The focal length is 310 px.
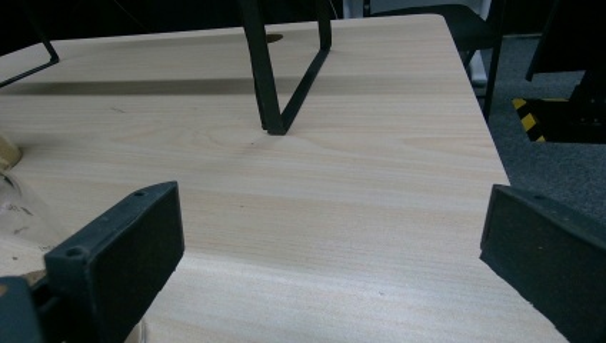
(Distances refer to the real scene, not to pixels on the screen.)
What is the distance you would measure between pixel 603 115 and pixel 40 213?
167.3 cm

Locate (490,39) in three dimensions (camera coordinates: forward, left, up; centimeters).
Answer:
(99.0, -60.6, 42.4)

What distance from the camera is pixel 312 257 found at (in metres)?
0.152

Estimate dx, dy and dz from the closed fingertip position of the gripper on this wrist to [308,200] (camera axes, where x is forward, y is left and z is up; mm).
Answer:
(70, 5, -11)

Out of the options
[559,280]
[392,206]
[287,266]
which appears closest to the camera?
[559,280]

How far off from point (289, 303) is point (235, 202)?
0.076 m

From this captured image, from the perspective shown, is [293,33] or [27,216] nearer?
[27,216]

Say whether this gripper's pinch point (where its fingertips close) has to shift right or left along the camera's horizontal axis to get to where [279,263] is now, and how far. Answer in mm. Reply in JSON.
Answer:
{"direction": "left", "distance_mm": 20}

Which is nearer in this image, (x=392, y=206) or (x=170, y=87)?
(x=392, y=206)

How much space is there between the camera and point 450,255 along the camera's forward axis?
5.65 inches

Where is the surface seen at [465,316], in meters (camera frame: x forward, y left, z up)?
(0.122, -0.064, -0.057)

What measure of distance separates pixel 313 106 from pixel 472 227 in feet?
0.542

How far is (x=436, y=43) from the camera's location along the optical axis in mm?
358

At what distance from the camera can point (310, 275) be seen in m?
0.145

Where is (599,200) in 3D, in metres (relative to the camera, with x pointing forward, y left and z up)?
(0.909, -0.875, -0.088)

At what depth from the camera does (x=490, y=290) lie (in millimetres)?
128

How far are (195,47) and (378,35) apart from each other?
271mm

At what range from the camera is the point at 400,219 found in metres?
0.163

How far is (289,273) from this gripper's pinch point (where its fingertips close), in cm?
5.6

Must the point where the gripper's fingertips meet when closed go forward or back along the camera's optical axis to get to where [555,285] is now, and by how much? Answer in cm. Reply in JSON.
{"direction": "back", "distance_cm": 4.7}

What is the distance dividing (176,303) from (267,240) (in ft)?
0.168

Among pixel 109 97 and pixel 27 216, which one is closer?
pixel 27 216

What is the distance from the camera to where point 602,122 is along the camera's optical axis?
1.175 m

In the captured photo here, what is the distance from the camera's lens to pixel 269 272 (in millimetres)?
148

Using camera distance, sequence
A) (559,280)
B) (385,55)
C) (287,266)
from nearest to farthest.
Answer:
1. (559,280)
2. (287,266)
3. (385,55)

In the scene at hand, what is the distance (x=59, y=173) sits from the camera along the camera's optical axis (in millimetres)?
240

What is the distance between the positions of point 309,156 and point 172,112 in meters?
0.164
